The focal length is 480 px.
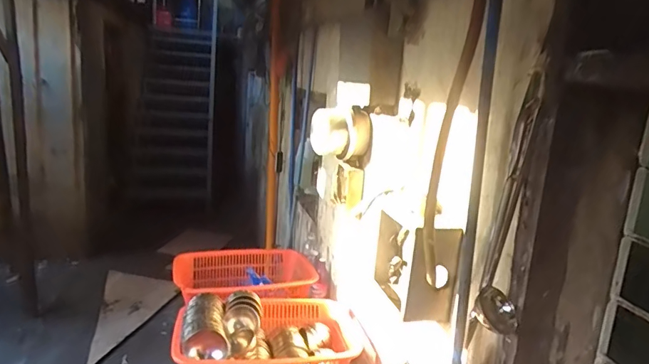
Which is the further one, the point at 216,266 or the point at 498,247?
the point at 216,266

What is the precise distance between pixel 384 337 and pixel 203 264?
761 millimetres

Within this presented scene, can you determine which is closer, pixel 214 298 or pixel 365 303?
pixel 214 298

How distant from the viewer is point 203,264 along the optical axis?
190.1 centimetres

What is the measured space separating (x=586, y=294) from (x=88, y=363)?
7.881 feet

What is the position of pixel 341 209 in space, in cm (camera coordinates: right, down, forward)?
(5.7, 9.1, 158.2)

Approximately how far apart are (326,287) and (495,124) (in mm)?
1138

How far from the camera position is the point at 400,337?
164.5 cm

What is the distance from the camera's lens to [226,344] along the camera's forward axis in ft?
4.25

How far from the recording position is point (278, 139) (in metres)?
2.95

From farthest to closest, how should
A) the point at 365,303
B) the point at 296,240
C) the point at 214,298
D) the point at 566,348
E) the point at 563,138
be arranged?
the point at 296,240
the point at 365,303
the point at 214,298
the point at 566,348
the point at 563,138

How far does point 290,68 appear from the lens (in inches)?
111.06

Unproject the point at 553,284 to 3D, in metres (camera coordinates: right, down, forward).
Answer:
(0.366, 0.164, 0.764)

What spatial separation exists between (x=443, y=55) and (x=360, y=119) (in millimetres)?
415

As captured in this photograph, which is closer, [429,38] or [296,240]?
[429,38]

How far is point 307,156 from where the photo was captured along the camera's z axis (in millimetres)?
2476

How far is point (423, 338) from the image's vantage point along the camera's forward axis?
1.62 m

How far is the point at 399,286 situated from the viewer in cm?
109.0

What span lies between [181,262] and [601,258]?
1.49 m

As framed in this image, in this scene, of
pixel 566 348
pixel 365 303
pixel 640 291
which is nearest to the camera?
pixel 566 348

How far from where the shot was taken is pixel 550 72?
2.341 ft

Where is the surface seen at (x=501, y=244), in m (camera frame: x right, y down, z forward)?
(0.296, 0.104, 0.799)

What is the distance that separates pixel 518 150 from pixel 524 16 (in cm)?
22.7
